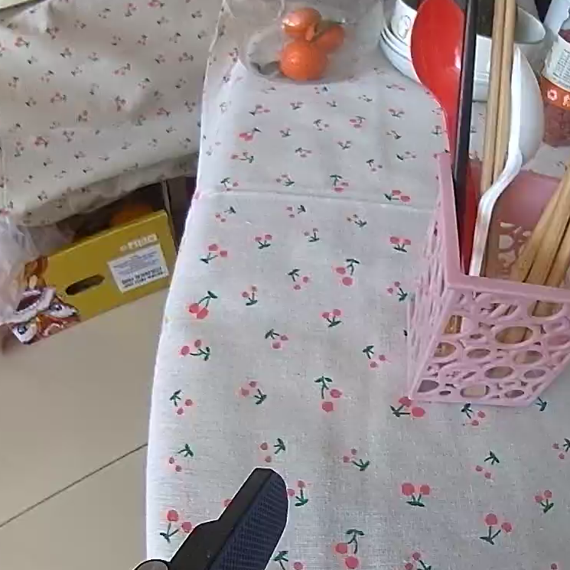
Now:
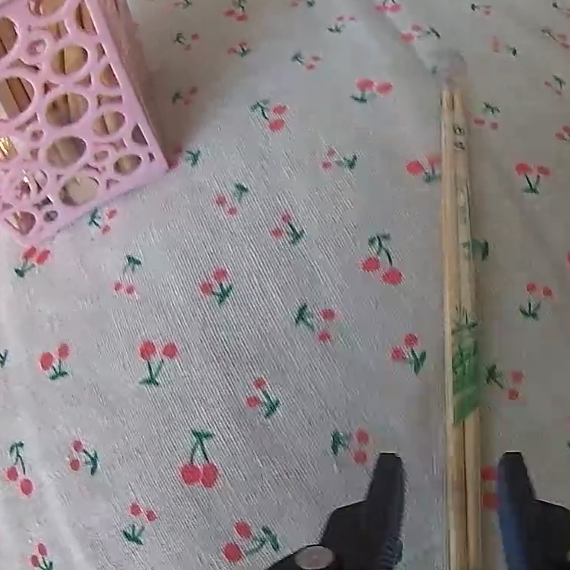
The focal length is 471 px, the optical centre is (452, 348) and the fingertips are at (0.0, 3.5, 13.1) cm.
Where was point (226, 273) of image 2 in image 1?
[551, 494]
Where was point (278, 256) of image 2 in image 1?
out of view
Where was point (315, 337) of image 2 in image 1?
out of view
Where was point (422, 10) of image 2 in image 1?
out of view
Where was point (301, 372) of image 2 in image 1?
out of view
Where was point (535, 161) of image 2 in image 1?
out of view
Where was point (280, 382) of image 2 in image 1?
out of view
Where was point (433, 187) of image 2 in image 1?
out of view
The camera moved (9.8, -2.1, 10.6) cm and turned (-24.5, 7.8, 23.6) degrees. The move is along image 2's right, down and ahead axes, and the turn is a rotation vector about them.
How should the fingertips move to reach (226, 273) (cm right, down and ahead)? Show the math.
Same point in image 1: (551, 494)
Lens distortion: too large to triangulate
Estimated depth ≈ 13.9 cm
Right of the camera ≈ -7.3 cm
Down from the camera ≈ -2.4 cm
From the fingertips = (right, down, depth) − fingertips = (-7.3, -2.4, 13.9) − (0.0, 3.5, 13.1) = (-7.3, -5.9, 0.8) cm
Between the fingers? no
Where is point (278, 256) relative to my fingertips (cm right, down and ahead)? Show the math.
Same point in image 1: out of view, so can't triangulate
Estimated depth ≈ 14.5 cm
Right of the camera ≈ -5.7 cm
Down from the camera ≈ -3.0 cm
From the fingertips = (right, down, depth) − fingertips = (-5.7, -3.0, 14.5) − (0.0, 3.5, 13.1) = (-5.7, -6.5, 1.4) cm
Between the fingers? no
